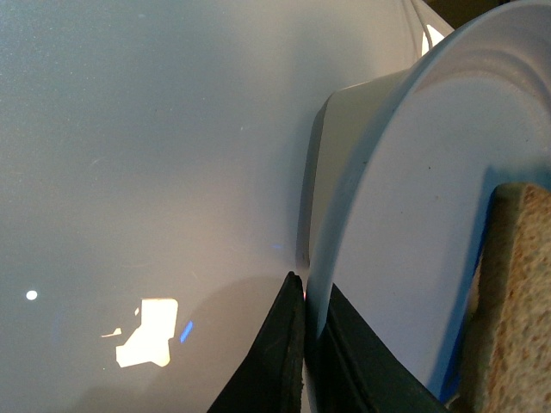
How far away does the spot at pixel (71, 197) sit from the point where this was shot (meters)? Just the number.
0.285
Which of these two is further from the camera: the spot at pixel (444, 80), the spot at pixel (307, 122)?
spot at pixel (307, 122)
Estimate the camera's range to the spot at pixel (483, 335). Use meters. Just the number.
0.144
